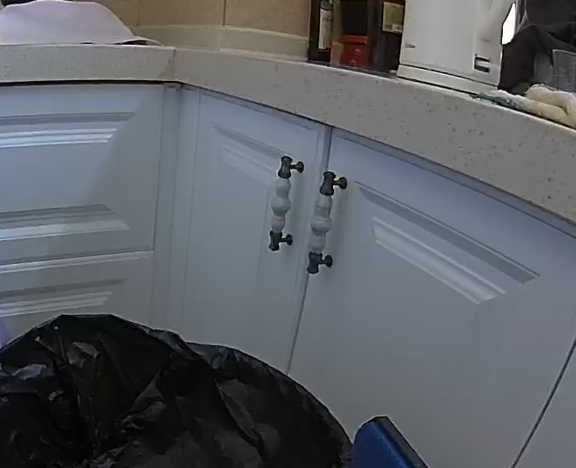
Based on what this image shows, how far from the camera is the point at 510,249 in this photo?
16.56 inches

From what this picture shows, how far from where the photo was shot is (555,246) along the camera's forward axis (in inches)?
15.09

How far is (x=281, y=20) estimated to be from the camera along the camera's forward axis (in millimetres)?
1025

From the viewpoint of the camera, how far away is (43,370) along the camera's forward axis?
39.6 cm

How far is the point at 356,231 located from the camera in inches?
22.90

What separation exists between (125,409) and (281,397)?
141 millimetres

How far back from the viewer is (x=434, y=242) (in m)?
0.492

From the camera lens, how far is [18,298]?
2.822 ft

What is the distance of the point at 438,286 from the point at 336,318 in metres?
0.162

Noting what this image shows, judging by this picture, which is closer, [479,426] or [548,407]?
[548,407]

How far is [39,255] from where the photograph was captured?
2.803 feet

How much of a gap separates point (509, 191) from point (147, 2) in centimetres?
115.7

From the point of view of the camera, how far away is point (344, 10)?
105.4 cm

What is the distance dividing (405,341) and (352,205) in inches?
6.16

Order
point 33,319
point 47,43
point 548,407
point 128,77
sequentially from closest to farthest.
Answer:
point 548,407
point 47,43
point 128,77
point 33,319

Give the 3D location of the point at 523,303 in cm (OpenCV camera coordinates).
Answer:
(20.0, 5.2, 41.3)

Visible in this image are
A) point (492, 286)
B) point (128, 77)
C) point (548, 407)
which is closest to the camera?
point (548, 407)

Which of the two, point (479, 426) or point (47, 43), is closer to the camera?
point (479, 426)

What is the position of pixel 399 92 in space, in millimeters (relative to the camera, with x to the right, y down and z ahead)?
(106, -127, 468)

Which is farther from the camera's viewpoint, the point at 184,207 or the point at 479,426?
the point at 184,207

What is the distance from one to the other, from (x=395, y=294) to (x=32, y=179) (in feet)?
1.992

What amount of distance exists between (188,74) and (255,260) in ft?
1.057

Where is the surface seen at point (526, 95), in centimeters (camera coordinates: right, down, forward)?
(21.6, -12.0, 42.6)
